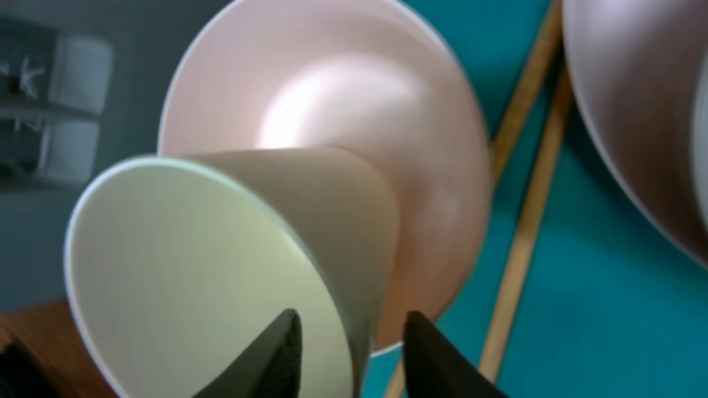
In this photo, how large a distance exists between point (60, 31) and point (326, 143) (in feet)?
0.323

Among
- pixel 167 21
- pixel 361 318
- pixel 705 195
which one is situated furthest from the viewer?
pixel 167 21

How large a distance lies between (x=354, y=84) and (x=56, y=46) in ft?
0.338

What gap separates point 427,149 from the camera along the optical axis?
0.137 metres

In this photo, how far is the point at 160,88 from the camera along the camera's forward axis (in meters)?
0.159

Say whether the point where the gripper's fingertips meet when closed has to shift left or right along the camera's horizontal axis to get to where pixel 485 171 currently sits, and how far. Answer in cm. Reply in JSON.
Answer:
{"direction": "right", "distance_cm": 4.9}

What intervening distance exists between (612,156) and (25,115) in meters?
0.190

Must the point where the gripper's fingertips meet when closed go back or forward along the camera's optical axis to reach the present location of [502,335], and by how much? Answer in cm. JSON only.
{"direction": "forward", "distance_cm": 4.3}

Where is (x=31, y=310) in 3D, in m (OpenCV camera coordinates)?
(-0.262, 0.092, 0.291)

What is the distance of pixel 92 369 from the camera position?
26.8 centimetres

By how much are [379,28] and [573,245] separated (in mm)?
101

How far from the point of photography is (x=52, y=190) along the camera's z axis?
0.463 ft

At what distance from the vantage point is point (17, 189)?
0.131 metres

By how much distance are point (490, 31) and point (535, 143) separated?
0.142 feet

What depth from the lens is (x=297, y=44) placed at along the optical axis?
5.20 inches

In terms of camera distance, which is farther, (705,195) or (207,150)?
(207,150)

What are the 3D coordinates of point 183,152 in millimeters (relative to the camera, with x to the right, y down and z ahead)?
(-66, -18, 141)

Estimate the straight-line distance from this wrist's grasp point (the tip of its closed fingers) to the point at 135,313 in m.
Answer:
0.060

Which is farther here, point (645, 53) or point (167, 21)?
point (167, 21)

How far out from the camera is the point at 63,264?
16.1cm

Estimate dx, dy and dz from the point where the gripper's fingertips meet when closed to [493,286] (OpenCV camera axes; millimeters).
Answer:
(56, 0, 45)

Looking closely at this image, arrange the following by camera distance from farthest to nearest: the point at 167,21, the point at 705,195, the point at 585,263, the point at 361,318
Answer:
1. the point at 167,21
2. the point at 585,263
3. the point at 705,195
4. the point at 361,318

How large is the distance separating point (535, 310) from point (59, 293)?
209 mm

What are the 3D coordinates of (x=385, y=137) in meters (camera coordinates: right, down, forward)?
(0.014, -0.024, 0.143)

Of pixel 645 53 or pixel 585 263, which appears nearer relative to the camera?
pixel 645 53

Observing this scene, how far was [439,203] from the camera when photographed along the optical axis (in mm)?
139

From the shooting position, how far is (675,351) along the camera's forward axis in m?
0.118
